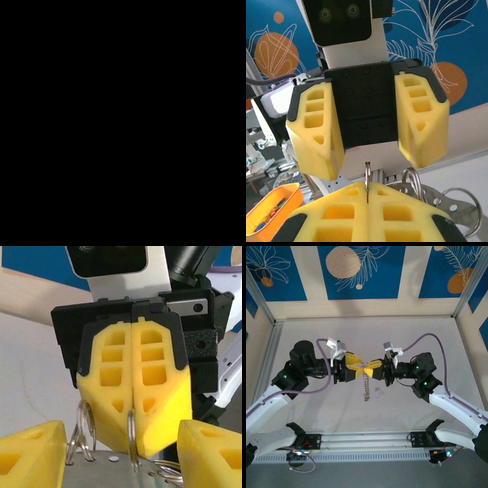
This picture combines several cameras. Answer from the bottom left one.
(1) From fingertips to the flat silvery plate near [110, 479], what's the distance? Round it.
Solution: About 0.02 meters.
